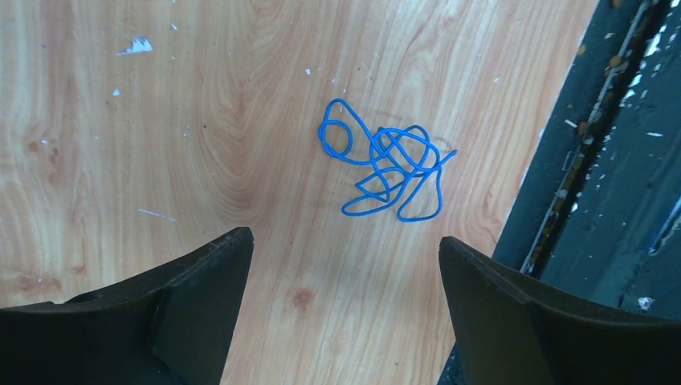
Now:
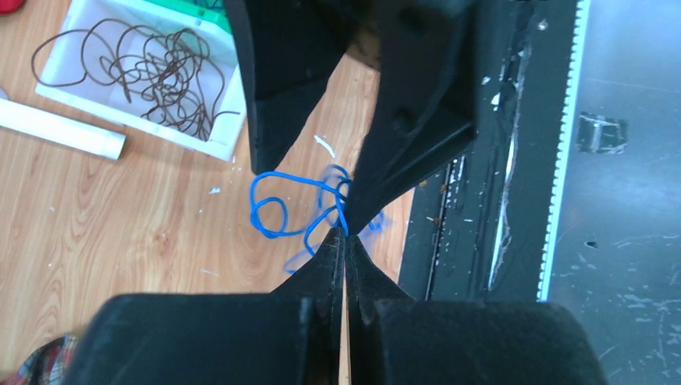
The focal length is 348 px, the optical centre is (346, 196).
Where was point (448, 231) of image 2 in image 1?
[611, 153]
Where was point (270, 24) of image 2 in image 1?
moved
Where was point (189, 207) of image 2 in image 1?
[89, 83]
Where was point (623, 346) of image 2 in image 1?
out of view
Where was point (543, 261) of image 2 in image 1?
out of view
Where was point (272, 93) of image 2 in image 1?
moved
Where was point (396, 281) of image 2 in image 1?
[498, 235]
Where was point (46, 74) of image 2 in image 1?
out of view
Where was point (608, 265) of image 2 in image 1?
out of view
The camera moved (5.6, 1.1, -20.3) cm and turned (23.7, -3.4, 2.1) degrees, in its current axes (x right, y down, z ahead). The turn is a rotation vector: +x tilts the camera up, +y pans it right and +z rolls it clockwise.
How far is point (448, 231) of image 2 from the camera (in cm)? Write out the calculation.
Match in image 1: (611, 153)
Lens distortion: small
Without the rotation = (611, 153) rotated by (-23.7, 3.4, -2.1) degrees = (655, 290)
Parallax in x = 655 - 448 = 207 px
Pixels from centre = 655 - 346 = 309 px
Depth = (focal length * move right - pixels from centre * move ahead) / parallax = (348 * 5.6 - 309 * (-20.3)) / 207 = (1948.8 - (-6272.7)) / 207 = 8221.5 / 207 = 39.7 cm
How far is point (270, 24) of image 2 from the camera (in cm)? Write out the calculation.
Match in image 1: it moved, so can't triangulate
Depth ~ 13.3 cm
